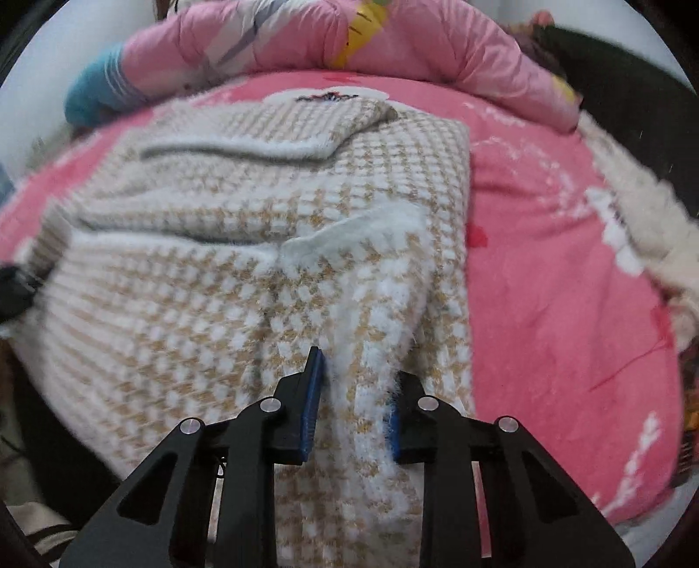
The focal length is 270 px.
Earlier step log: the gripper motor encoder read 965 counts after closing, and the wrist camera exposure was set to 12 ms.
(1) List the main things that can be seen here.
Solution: Black gripper fingers, checked fuzzy fabric, pink bedding
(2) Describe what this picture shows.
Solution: A black two-fingered gripper is at a fold of fuzzy tan and white checked fabric that lies on pink bedding with white flower shapes.
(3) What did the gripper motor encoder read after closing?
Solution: The gripper motor encoder read 965 counts after closing.
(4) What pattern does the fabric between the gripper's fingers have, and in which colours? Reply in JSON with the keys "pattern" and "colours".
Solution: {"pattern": "checked", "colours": ["tan", "white"]}
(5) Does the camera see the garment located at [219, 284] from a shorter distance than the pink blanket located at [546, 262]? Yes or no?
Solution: Yes.
